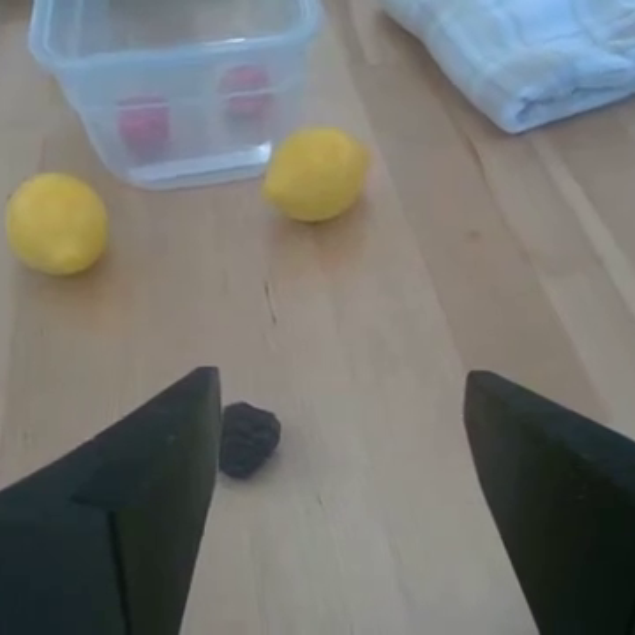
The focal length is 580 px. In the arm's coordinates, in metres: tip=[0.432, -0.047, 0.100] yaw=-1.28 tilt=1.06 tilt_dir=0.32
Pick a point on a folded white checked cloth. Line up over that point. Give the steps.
Folded white checked cloth: pixel (572, 50)
Going straight down, the gripper lands at: (336, 578)
Gap right in the image: about 0.136 m
Gap up in the image: about 0.248 m
Image right, in the arm's axes = (cos(yaw), sin(yaw)) = (cos(-1.28), sin(-1.28)) = (0.287, -0.958)
Image up, in the arm's axes = (-sin(yaw), cos(yaw)) = (0.958, 0.287)
Move = gap right * image right + gap up * image up = 0.136 * (0.287, -0.958) + 0.248 * (0.958, 0.287) = (0.277, -0.059) m
Target = tip + move = (0.432, -0.047) + (0.277, -0.059) = (0.709, -0.106) m
Length of the move = sqrt(0.277^2 + (-0.059)^2) = 0.283 m
Lined up before moving (within 0.02 m)? 0.283 >= 0.02, so no
